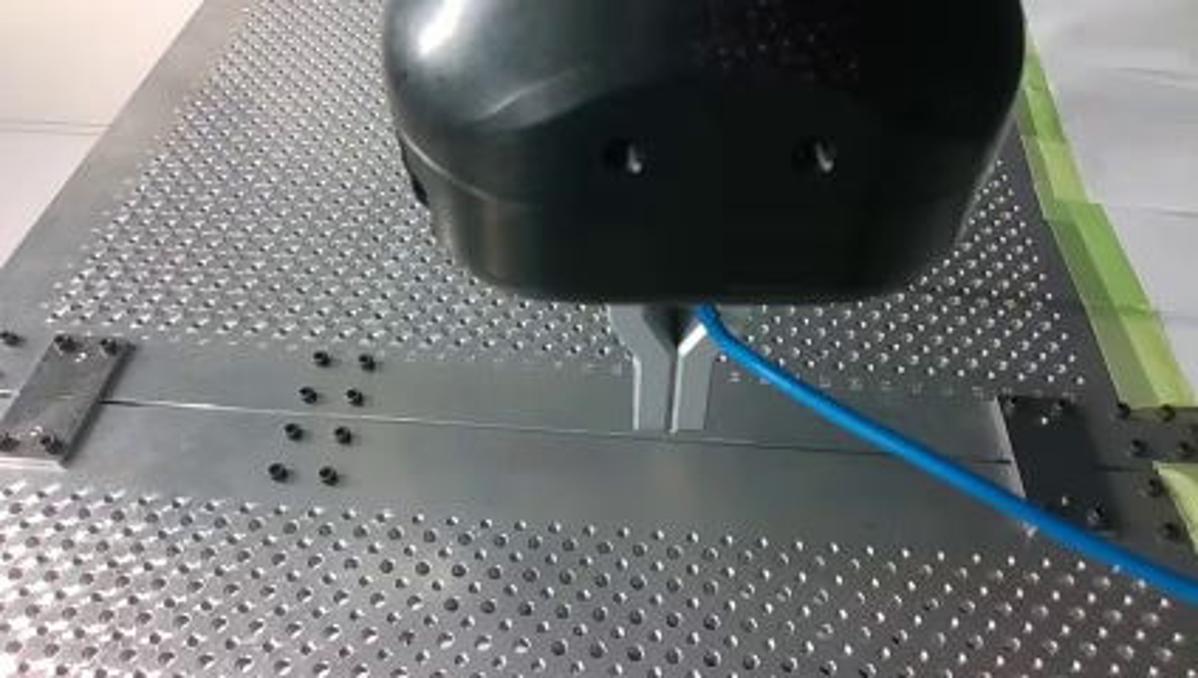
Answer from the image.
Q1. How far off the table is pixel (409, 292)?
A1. Approximately 0 mm.

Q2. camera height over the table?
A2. Approximately 438 mm.

